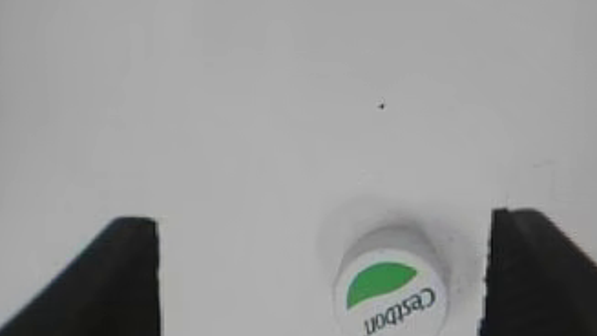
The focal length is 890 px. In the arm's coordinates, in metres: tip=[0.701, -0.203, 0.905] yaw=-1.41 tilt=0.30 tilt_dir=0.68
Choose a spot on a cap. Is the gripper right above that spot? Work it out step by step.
Cap: at (393, 298)
Spot straight below the gripper: (386, 110)
Error right in the picture ≈ 0.003 m
Error up in the picture ≈ -0.048 m
Picture right, in the arm's axes = (cos(yaw), sin(yaw)) = (cos(-1.41), sin(-1.41)) = (0.160, -0.987)
Picture up, in the arm's axes = (-sin(yaw), cos(yaw)) = (0.987, 0.160)
Move = error right · picture right + error up · picture up = 0.003 · (0.160, -0.987) + (-0.048) · (0.987, 0.160) = (-0.047, -0.011) m
Target = tip + move = (0.701, -0.203) + (-0.047, -0.011) = (0.654, -0.214) m
Distance to move = √((-0.047)² + (-0.011)²) = 0.048 m
Lined up (within 0.02 m)? 0.048 ≥ 0.02, so no
